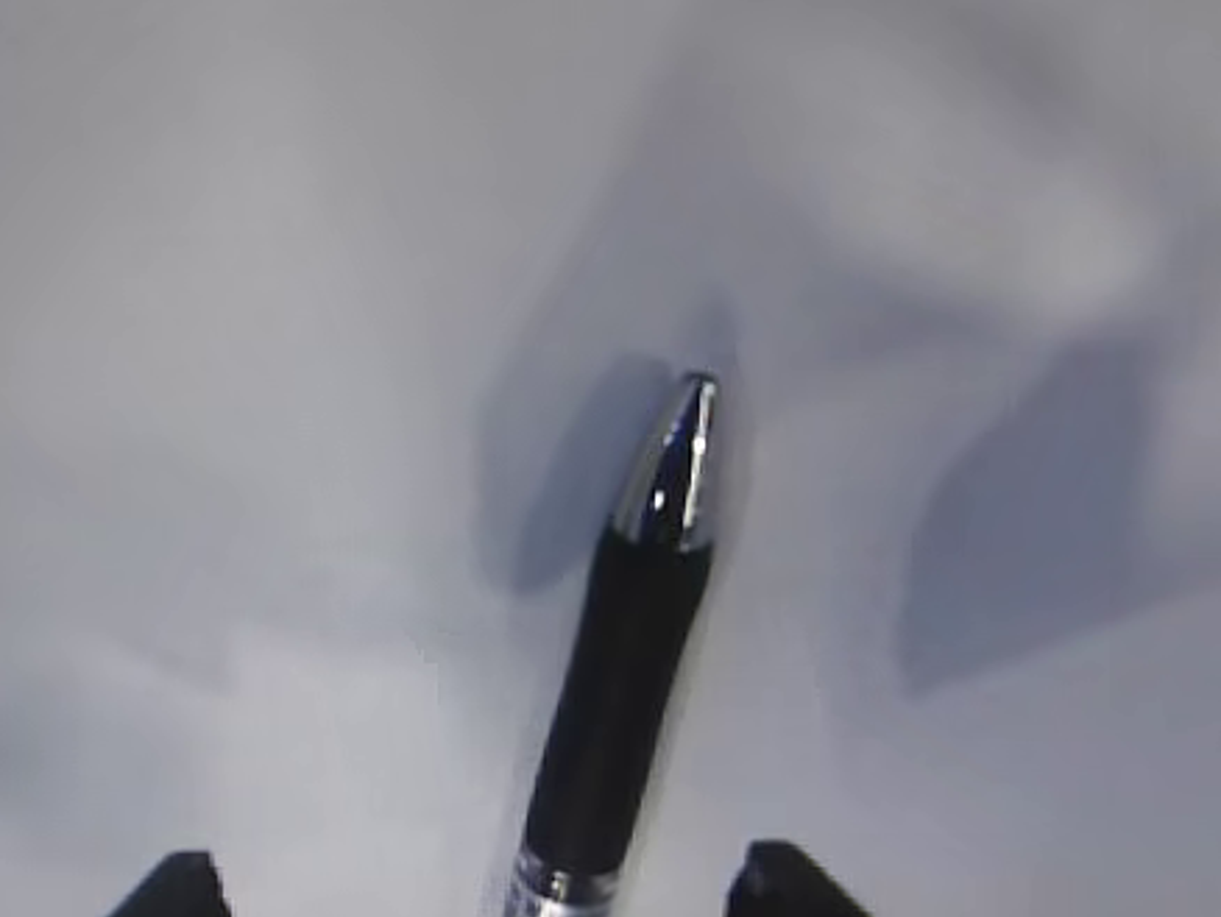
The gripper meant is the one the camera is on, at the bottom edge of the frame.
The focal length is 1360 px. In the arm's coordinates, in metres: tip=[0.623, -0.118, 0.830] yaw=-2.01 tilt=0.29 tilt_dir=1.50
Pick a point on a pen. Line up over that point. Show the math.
Pen: at (592, 851)
Going straight down, the gripper lands at: (542, 680)
Gap right in the picture ≈ 0.008 m
Gap up in the picture ≈ -0.013 m
Picture right, in the arm's axes = (cos(yaw), sin(yaw)) = (cos(-2.01), sin(-2.01)) = (-0.425, -0.905)
Picture up, in the arm's axes = (-sin(yaw), cos(yaw)) = (0.905, -0.425)
Move = gap right · picture right + gap up · picture up = 0.008 · (-0.425, -0.905) + (-0.013) · (0.905, -0.425) = (-0.015, -0.002) m
Goal = tip + move = (0.623, -0.118) + (-0.015, -0.002) = (0.608, -0.120) m
Distance to move = √((-0.015)² + (-0.002)²) = 0.015 m
Lined up already (within 0.02 m)? 0.015 < 0.02, so yes
